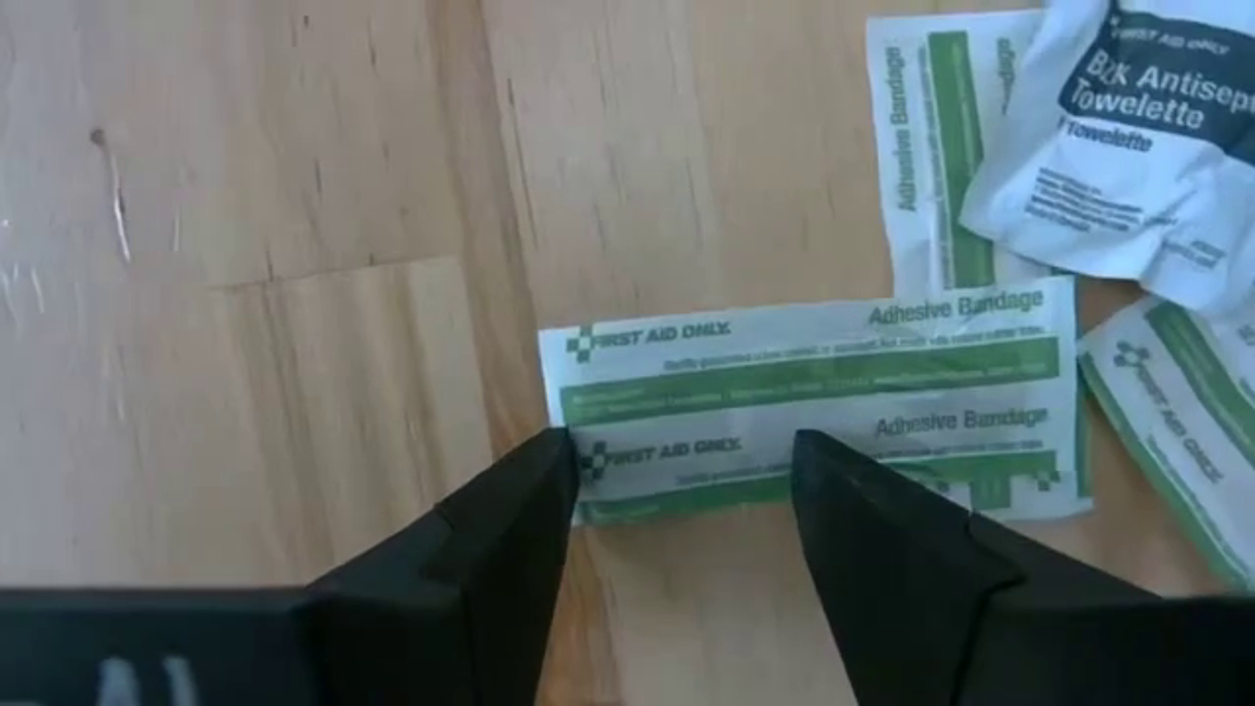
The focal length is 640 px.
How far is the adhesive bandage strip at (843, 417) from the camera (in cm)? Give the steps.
True span ≈ 7.6 cm
Edges: (577, 444), (1082, 394)
Apparent span = √((1082 - 577)² + (444 - 394)²) = 507 px
Depth = focal length × true span / apparent span = 640 × 7.6 / 507 = 9.6 cm
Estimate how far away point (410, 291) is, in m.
0.095
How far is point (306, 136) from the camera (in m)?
0.093
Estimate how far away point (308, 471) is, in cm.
9.5
